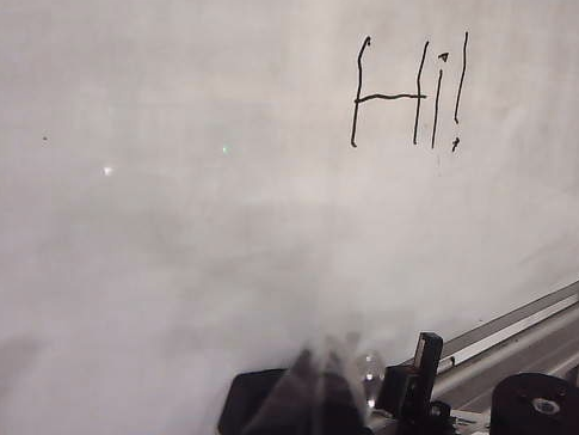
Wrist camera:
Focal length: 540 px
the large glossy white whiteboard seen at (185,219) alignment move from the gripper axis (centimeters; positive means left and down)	11.3, 13.4
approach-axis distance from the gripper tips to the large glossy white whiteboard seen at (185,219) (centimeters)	22.5
